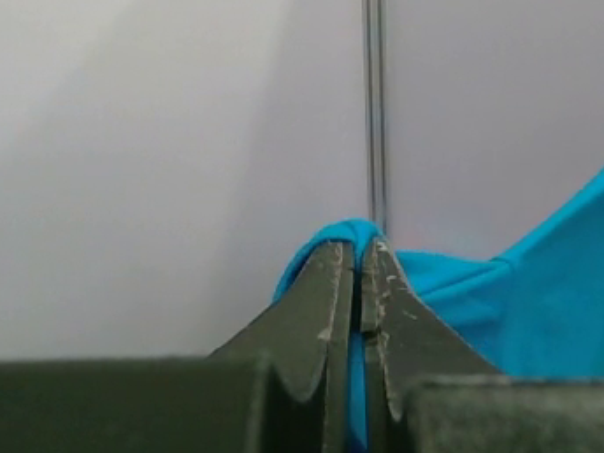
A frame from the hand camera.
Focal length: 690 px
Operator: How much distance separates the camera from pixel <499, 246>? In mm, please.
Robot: About 1151 mm from the camera.
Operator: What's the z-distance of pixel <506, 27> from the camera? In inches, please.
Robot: Roughly 39.1 in from the viewpoint.
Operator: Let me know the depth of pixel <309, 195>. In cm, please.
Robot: 123.0 cm from the camera.
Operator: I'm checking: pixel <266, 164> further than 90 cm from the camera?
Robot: yes
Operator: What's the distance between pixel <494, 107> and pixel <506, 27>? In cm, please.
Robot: ~13.3 cm
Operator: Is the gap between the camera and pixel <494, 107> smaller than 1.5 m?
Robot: yes
